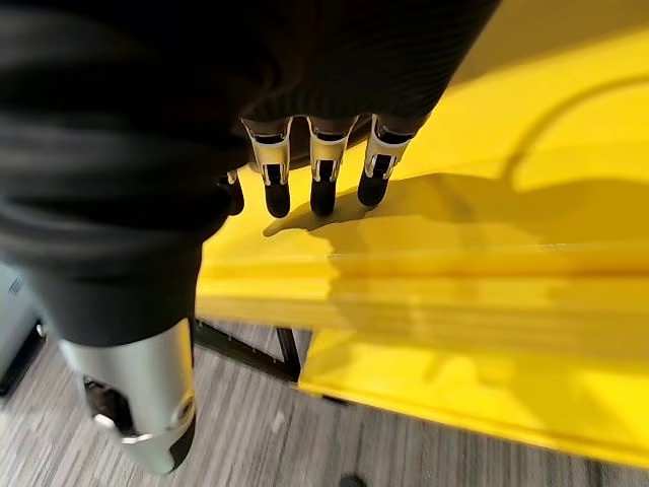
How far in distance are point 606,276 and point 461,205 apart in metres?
0.075

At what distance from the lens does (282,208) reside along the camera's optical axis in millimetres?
173

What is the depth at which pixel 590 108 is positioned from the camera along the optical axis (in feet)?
0.533

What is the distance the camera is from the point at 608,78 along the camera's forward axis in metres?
0.163

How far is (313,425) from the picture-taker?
0.784 meters

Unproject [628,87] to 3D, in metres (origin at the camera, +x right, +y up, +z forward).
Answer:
(0.159, 0.085, 0.156)

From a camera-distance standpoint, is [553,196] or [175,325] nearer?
[175,325]

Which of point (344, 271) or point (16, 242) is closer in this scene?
point (16, 242)

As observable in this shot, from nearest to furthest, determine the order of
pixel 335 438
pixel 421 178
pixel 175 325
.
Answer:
pixel 175 325
pixel 421 178
pixel 335 438

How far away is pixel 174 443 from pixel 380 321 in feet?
0.308

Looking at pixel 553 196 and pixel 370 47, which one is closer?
pixel 370 47

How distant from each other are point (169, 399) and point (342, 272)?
93 mm

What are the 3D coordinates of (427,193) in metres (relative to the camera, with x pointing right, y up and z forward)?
(0.066, 0.037, 0.180)

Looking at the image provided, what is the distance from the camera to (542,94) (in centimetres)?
18.0

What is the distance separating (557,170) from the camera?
0.156m

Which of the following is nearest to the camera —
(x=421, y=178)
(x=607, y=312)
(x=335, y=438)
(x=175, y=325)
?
(x=175, y=325)

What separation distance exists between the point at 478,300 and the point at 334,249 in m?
0.069

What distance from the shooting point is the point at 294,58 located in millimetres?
61

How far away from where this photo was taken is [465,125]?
197 mm

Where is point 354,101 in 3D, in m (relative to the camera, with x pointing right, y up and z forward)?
(0.012, 0.041, 0.084)

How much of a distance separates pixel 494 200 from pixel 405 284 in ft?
0.232

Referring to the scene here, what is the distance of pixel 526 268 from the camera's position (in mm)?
112

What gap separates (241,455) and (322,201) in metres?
0.860
